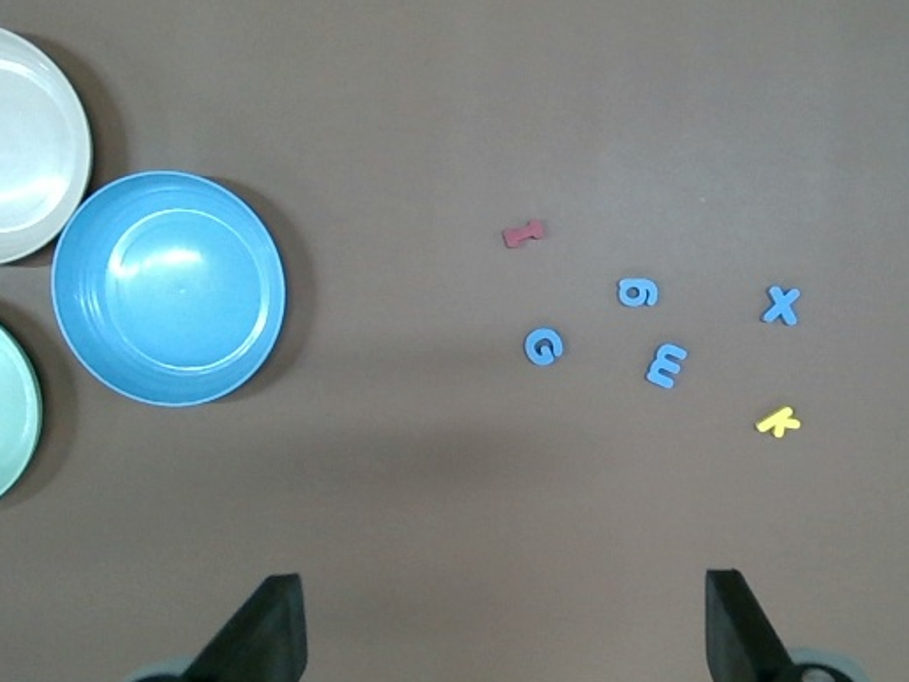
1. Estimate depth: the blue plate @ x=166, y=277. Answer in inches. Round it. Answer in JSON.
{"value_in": 23}
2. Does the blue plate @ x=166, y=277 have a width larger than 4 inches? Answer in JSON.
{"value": true}
